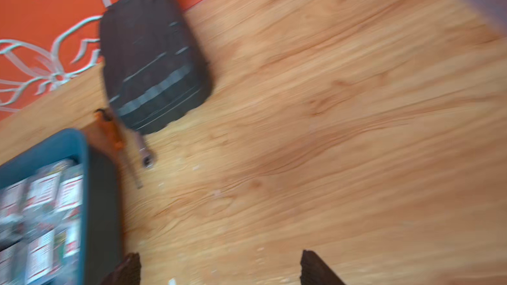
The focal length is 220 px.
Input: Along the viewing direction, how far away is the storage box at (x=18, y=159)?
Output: 30.1 cm, roughly.
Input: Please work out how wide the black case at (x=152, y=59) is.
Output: The black case at (x=152, y=59): about 13.6 cm.
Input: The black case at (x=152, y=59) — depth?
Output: Estimated at 27.6 cm.
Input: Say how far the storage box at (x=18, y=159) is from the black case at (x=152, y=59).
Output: Roughly 23.0 cm.
